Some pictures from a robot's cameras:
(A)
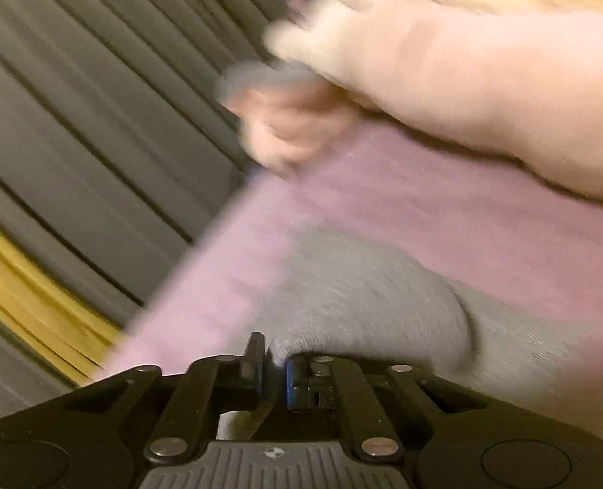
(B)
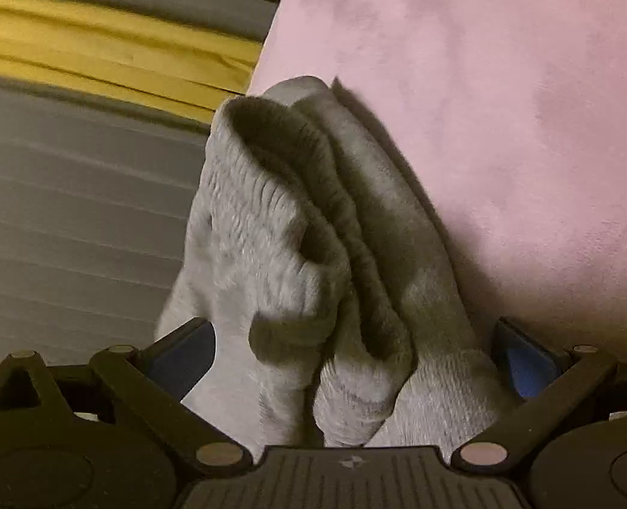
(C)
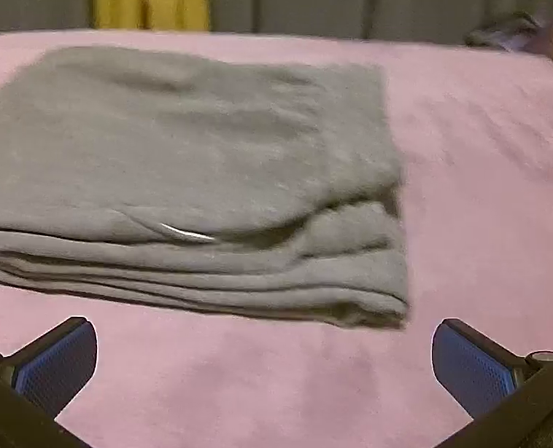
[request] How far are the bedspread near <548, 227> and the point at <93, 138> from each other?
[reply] ~0.371m
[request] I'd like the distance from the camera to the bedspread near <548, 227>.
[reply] 0.411m, roughly.
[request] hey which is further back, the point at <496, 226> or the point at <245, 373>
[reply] The more distant is the point at <496, 226>.
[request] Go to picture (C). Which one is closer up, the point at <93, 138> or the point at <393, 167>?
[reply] The point at <393, 167> sits closer.
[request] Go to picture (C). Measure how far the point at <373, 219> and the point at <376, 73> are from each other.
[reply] That's roughly 0.131m.
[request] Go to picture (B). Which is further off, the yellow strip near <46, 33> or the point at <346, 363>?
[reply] The yellow strip near <46, 33>, it's more distant.
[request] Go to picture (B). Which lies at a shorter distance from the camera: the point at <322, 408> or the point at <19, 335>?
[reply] It's the point at <322, 408>.
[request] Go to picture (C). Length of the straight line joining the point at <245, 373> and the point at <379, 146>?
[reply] Around 0.164m.
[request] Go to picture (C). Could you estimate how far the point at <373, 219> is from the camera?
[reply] The camera is 0.329m from the point at <373, 219>.
